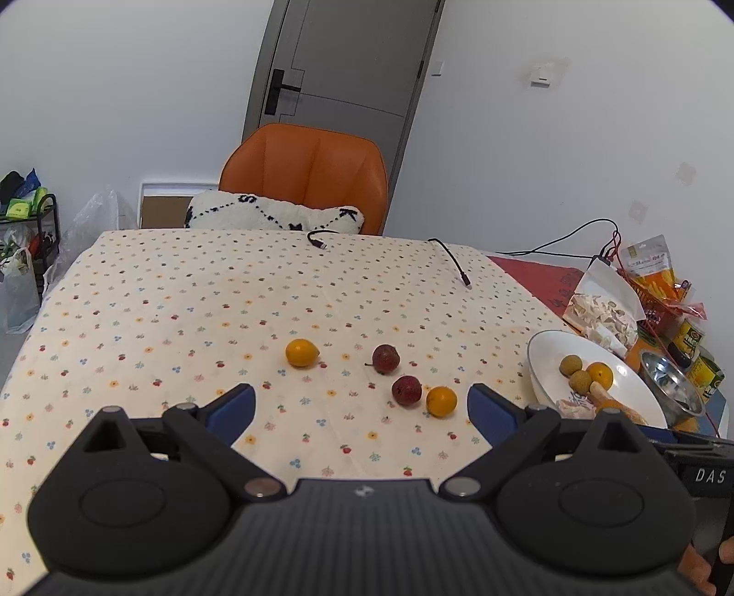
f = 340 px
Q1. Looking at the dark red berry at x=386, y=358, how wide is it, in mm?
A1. 25

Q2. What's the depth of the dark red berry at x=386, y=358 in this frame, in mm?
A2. 293

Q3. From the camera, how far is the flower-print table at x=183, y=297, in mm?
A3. 322

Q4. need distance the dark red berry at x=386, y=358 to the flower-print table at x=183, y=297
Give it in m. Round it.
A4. 0.22

